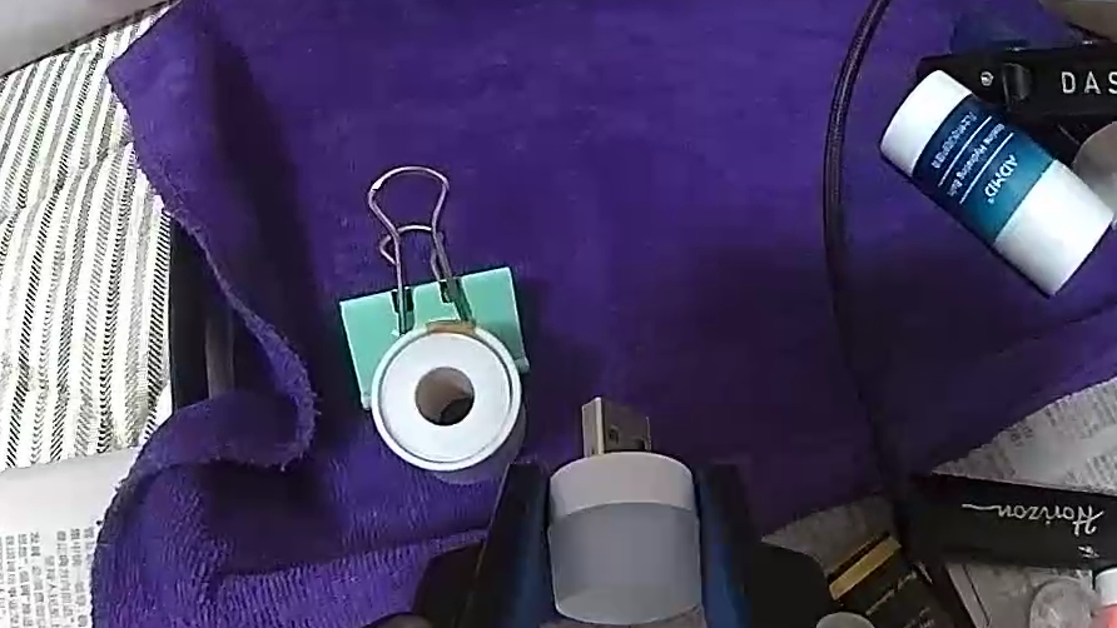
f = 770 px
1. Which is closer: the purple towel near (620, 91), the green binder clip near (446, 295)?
the green binder clip
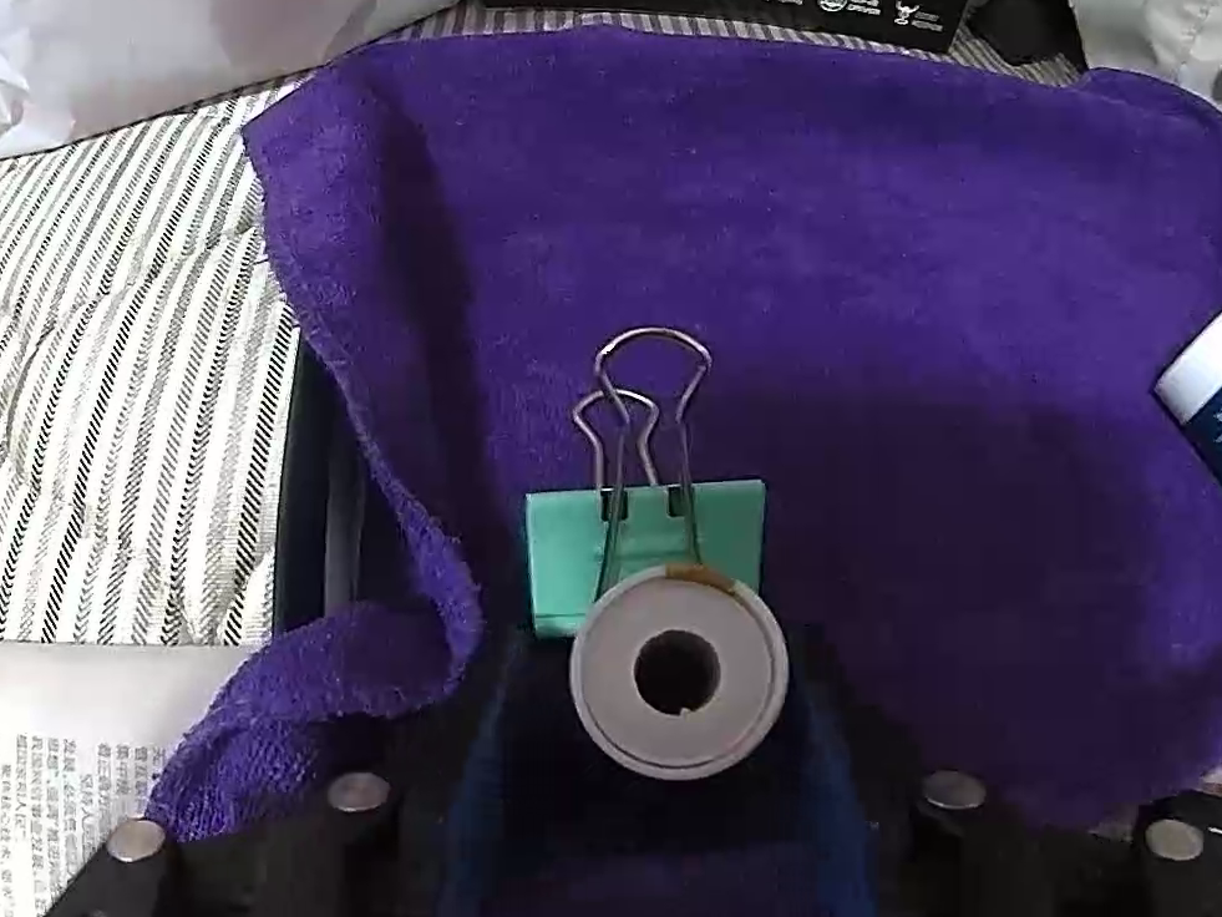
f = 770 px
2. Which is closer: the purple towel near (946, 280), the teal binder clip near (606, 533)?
the teal binder clip
